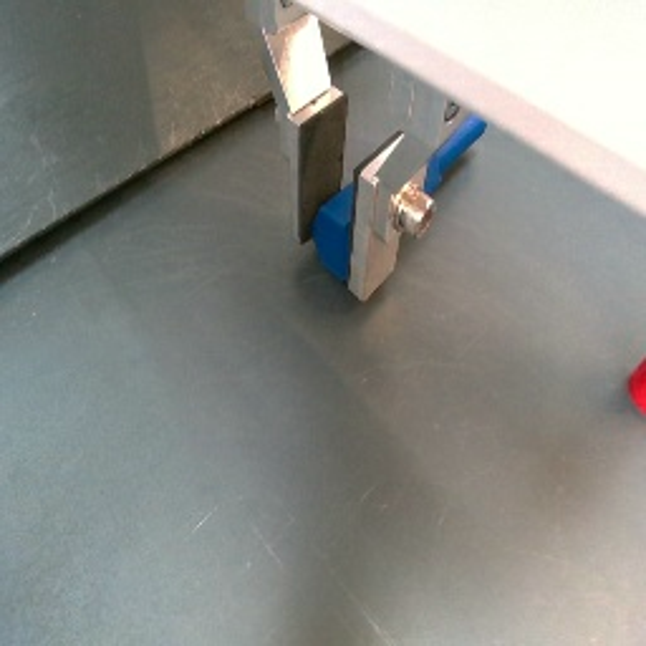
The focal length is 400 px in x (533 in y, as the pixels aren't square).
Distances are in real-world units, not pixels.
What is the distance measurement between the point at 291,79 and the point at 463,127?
99 millimetres

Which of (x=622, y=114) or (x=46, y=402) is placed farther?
(x=46, y=402)

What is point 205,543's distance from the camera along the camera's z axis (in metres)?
0.106

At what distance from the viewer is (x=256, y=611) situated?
3.88 inches

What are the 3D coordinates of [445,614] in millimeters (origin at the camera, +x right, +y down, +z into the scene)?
(33, 54, 98)

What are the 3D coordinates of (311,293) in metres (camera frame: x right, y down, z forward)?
(-0.001, -0.009, 0.151)

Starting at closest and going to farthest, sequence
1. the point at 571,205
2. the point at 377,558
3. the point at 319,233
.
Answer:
1. the point at 377,558
2. the point at 319,233
3. the point at 571,205

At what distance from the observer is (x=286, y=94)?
0.419ft

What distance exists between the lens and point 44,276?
15.5cm

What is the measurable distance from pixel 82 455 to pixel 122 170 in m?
0.096

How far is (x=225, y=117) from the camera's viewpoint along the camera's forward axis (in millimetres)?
196

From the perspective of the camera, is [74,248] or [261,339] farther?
[74,248]

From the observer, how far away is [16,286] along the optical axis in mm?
152

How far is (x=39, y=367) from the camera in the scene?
0.439 feet

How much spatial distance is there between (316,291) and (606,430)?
4.00 inches

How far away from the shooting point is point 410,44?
7.1cm

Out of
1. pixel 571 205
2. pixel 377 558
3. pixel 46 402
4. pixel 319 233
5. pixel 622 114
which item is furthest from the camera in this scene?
pixel 571 205

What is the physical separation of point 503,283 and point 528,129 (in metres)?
0.099

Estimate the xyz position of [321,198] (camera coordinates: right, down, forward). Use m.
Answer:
(0.002, -0.037, 0.152)

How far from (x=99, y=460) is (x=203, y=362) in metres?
0.038

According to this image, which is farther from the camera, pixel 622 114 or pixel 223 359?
pixel 223 359

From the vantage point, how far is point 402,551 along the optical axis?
106 millimetres

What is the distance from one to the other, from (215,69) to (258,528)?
16.4cm
